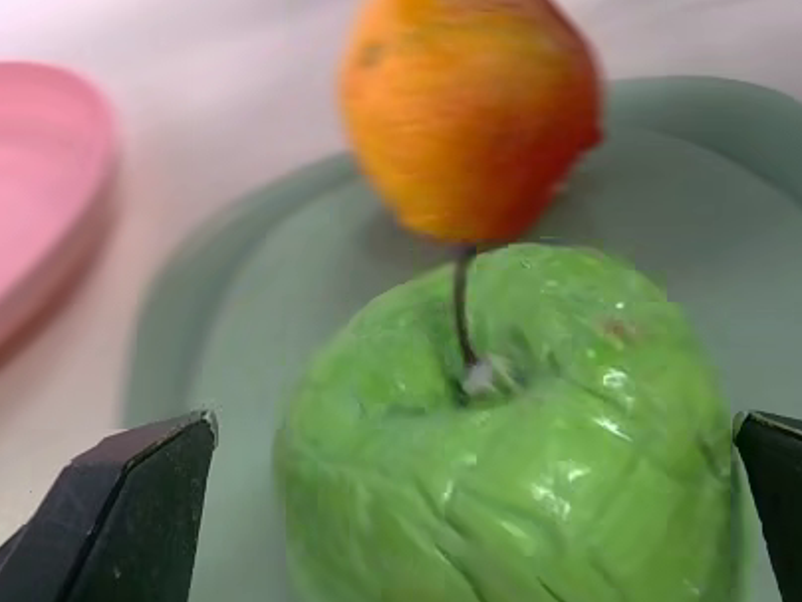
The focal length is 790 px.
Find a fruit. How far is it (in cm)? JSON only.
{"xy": [473, 88], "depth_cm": 17.4}
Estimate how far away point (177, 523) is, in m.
0.095
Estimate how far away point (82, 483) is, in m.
0.076
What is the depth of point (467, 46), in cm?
17.3
